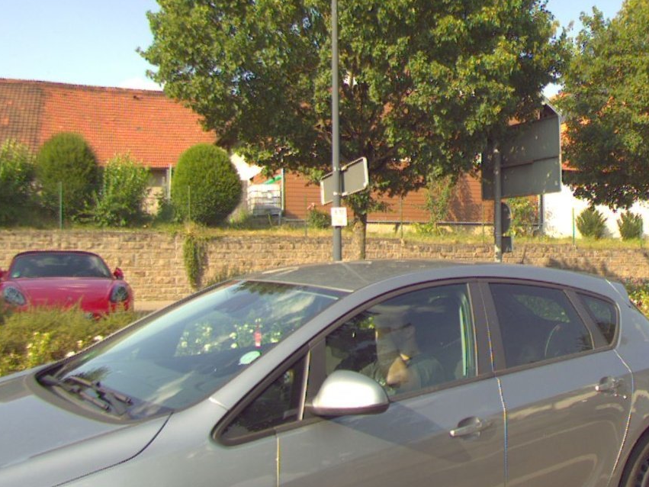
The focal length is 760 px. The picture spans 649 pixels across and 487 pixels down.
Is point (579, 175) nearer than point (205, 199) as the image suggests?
Yes

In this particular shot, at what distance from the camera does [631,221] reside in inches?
1153

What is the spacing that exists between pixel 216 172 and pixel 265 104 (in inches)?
421

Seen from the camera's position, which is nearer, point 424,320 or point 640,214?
point 424,320

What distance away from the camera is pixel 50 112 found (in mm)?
41498

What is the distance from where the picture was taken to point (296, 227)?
2520 cm

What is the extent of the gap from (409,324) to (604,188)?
16.5 meters

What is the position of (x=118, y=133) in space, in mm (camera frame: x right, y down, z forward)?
(-10329, -5404, 40903)

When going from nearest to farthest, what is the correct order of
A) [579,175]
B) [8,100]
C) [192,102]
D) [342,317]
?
[342,317] < [192,102] < [579,175] < [8,100]

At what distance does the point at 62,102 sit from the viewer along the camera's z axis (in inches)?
1683

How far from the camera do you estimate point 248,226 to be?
2449 centimetres

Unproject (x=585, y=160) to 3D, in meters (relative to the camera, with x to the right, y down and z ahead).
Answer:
(6.70, -2.06, 18.73)

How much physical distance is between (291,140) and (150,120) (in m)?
30.9

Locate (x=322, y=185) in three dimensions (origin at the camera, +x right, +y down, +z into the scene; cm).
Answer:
(-1, -85, 1167)

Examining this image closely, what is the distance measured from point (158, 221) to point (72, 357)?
20391 mm

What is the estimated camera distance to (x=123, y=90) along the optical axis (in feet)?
148

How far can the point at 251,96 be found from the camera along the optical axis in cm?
1272

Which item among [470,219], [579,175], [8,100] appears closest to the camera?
[579,175]

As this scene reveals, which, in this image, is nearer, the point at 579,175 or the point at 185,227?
the point at 579,175

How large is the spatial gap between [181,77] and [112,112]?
100ft

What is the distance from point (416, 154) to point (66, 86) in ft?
115

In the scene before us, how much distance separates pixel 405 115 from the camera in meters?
14.1

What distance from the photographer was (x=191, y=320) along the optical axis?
3.82 metres
